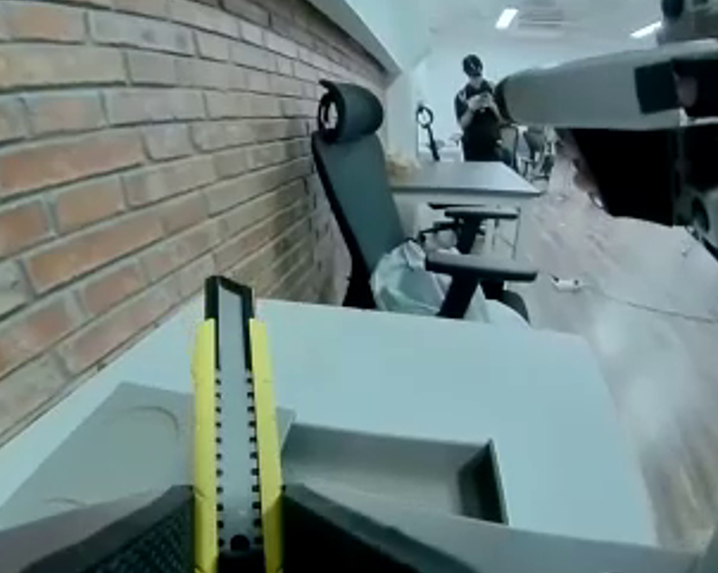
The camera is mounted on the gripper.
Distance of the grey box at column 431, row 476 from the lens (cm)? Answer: 27.7 centimeters
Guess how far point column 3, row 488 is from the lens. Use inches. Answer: 7.5 inches
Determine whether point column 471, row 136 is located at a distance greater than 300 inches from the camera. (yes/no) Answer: No
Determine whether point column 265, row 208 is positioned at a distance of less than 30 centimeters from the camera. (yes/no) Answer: No
